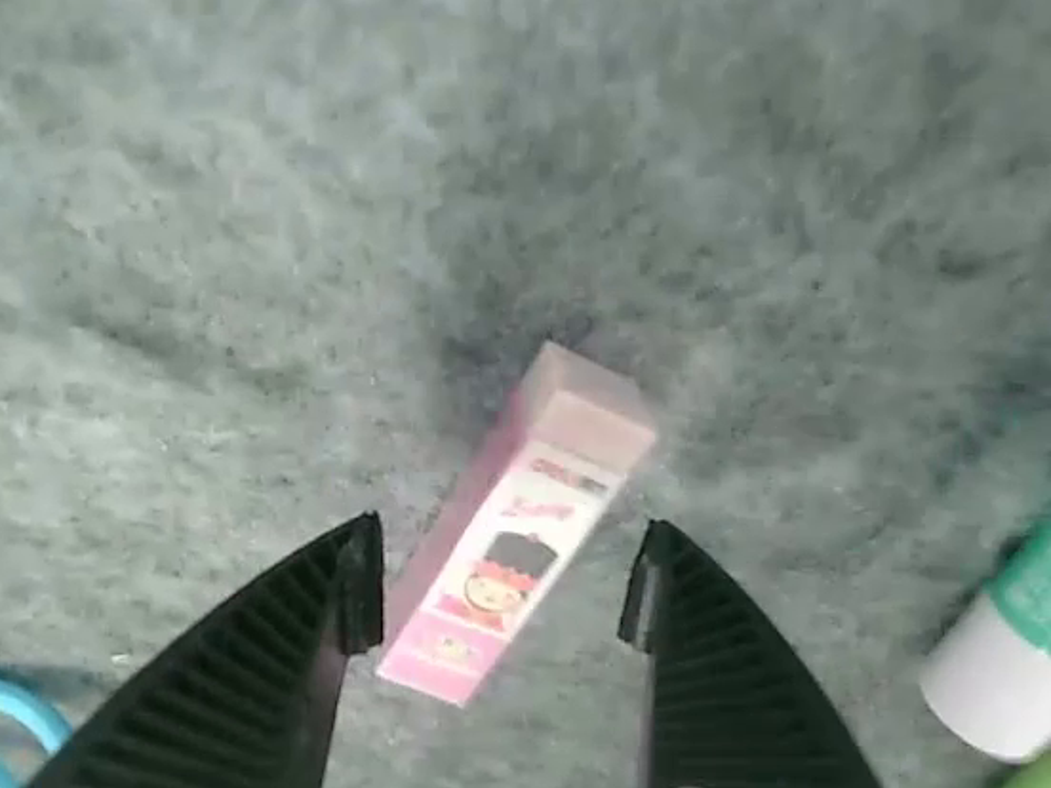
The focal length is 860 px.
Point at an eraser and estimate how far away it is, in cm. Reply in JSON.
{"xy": [516, 524], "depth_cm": 12.3}
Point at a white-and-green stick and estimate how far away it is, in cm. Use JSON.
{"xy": [991, 670], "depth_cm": 14.1}
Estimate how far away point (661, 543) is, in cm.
12.4
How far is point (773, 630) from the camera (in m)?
0.104
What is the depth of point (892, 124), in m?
0.108
